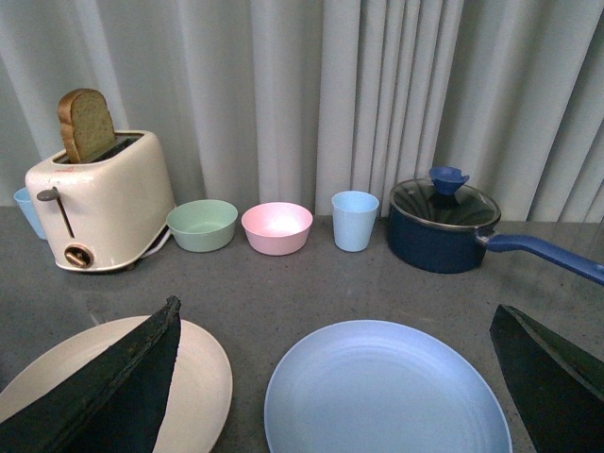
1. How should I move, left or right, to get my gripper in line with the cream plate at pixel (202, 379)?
The cream plate at pixel (202, 379)? left.
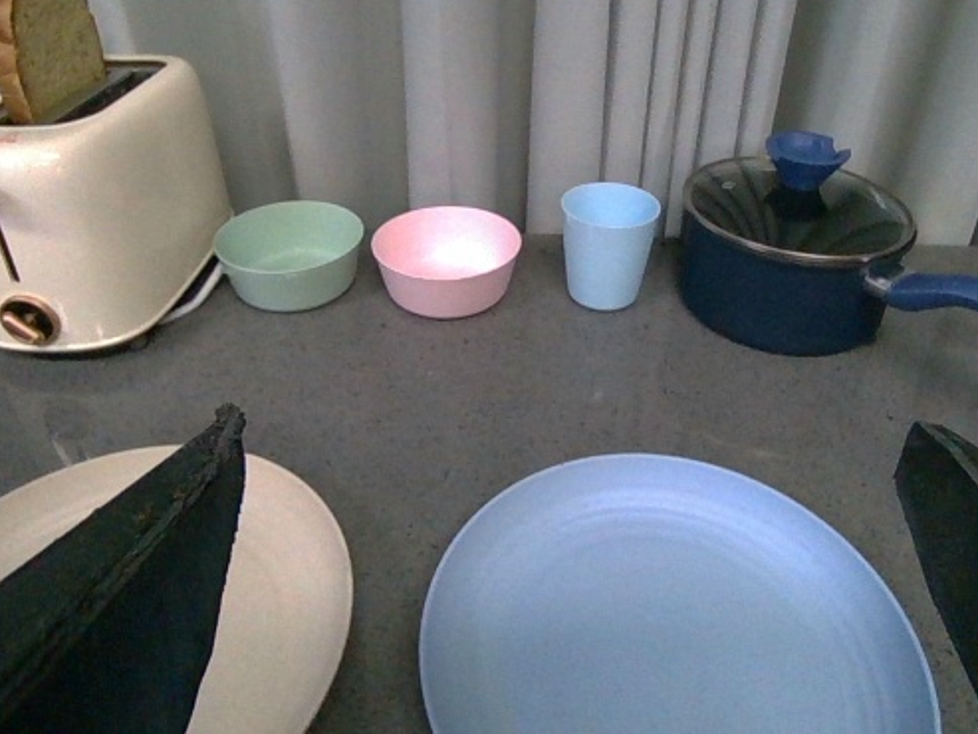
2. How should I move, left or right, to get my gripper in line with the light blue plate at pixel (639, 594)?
The light blue plate at pixel (639, 594)? right.
